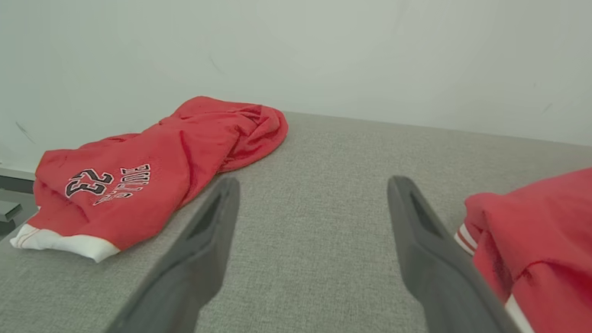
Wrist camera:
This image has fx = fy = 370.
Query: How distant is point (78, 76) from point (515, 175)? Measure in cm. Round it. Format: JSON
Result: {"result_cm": 79}
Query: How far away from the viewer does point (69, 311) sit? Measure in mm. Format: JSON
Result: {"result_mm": 234}
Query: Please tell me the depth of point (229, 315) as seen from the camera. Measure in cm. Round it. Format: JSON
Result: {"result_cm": 23}
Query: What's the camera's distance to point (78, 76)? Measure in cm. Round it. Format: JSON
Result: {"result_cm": 75}
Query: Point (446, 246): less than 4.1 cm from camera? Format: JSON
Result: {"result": false}
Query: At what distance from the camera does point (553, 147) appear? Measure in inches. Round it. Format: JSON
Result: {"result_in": 17}
